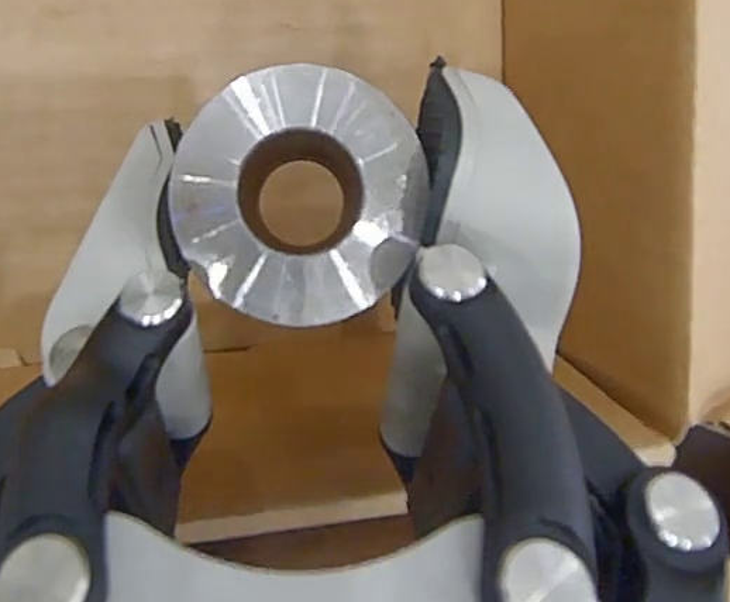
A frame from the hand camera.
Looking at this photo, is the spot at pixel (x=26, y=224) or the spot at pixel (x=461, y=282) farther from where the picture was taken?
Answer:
The spot at pixel (x=26, y=224)
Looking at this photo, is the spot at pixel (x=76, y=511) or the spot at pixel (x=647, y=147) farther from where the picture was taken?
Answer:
The spot at pixel (x=647, y=147)
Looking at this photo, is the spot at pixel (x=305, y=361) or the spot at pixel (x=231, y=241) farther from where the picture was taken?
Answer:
The spot at pixel (x=305, y=361)
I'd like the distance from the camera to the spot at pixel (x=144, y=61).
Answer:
Roughly 6.2 inches
